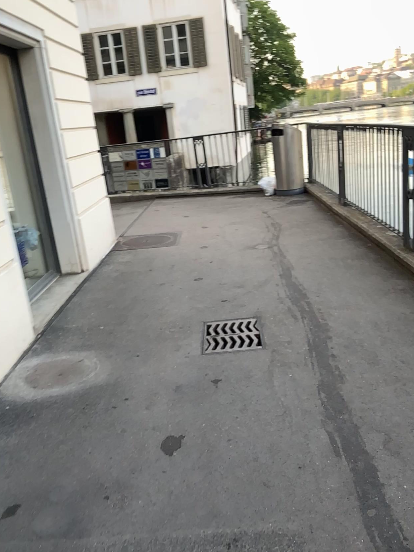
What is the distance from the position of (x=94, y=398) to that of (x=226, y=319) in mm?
1253

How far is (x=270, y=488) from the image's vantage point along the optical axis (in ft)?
6.60

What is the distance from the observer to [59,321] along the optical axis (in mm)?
4006

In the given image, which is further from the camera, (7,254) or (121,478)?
(7,254)

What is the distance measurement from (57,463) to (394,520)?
1.39m

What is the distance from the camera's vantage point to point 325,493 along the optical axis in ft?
6.39

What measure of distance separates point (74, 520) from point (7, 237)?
205 cm

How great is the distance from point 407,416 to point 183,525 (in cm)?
112

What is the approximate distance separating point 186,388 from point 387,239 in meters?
2.93

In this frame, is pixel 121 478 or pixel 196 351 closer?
pixel 121 478

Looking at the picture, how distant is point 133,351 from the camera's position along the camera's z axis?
3.40 metres

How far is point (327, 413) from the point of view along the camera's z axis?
2457mm

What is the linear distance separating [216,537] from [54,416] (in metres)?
1.21

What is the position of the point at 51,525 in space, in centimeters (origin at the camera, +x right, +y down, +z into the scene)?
(-57, 91, 195)

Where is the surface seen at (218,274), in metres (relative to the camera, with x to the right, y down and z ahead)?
(0.11, -0.01, 4.85)

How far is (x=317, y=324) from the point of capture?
11.5 feet

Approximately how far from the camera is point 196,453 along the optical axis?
7.48ft

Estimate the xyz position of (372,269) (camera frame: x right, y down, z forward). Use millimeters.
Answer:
(1395, -53, 4450)

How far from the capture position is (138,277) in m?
4.99

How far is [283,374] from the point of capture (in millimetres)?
2898
